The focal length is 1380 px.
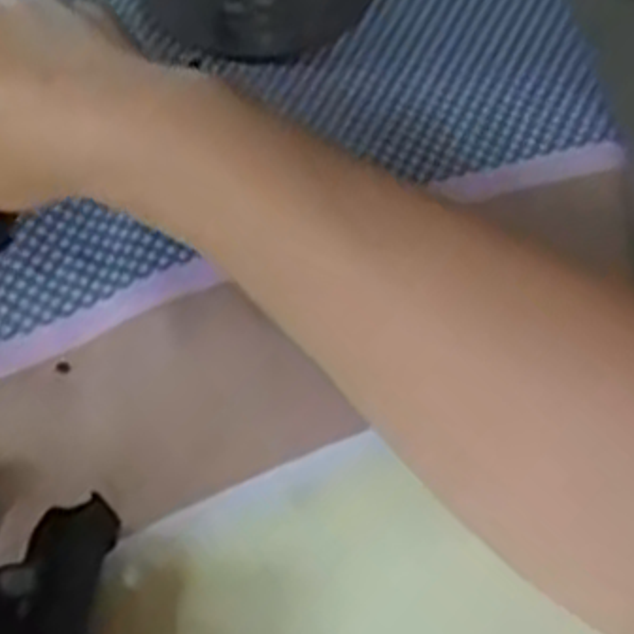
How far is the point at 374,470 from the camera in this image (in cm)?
37.6

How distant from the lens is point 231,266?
380 millimetres

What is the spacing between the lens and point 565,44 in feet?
1.716

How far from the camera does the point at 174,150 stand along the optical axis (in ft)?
1.220

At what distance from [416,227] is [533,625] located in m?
0.109

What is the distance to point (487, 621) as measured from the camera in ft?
1.194

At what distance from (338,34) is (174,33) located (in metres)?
0.062

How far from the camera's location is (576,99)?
0.504 m

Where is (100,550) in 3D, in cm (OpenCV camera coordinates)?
(-5.6, 6.1, 36.0)

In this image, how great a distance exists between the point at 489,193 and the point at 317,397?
12.3 centimetres

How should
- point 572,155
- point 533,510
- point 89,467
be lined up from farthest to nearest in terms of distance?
point 572,155, point 89,467, point 533,510

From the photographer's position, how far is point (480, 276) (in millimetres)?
351

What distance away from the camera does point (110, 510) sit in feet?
1.223

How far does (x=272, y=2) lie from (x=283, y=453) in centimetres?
20.5

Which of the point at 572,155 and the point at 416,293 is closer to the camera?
the point at 416,293

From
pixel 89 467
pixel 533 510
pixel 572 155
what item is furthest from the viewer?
pixel 572 155

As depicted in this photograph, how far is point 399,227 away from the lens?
0.361 metres

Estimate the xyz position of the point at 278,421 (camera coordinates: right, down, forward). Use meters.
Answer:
(-0.011, 0.029, 0.386)

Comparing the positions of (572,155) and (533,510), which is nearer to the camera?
(533,510)

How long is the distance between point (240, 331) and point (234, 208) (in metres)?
0.054

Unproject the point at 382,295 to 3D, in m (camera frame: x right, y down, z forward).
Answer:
(0.017, -0.006, 0.362)

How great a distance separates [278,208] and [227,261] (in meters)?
0.023
